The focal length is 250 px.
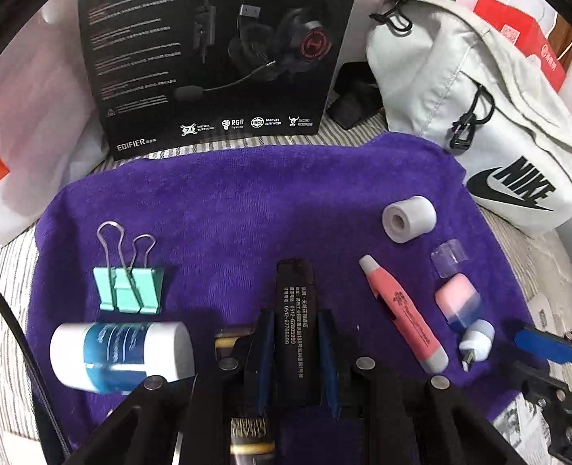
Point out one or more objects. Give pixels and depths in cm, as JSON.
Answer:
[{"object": "purple towel", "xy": [239, 199], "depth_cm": 16.7}, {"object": "black stick", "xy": [295, 328], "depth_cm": 10.9}]

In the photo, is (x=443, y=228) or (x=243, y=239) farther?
(x=443, y=228)

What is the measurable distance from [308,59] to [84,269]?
0.230m

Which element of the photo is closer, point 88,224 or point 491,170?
point 88,224

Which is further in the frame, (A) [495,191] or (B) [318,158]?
(A) [495,191]

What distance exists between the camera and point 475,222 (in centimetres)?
16.5

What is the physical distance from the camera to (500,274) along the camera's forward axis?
0.457ft

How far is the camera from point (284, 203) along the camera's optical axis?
6.82 inches

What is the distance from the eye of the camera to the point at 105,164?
19.0cm

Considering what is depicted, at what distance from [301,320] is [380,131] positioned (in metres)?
0.257

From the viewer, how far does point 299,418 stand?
100mm

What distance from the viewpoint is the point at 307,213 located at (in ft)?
0.564

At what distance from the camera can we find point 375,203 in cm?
18.5

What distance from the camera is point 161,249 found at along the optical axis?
145mm

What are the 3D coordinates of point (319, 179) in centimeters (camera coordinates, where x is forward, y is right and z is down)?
(17.6, 2.4, -3.8)

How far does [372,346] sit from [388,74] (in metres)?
0.254

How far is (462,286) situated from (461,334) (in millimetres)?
36

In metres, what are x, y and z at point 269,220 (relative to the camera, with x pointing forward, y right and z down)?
(0.166, -0.011, -0.008)
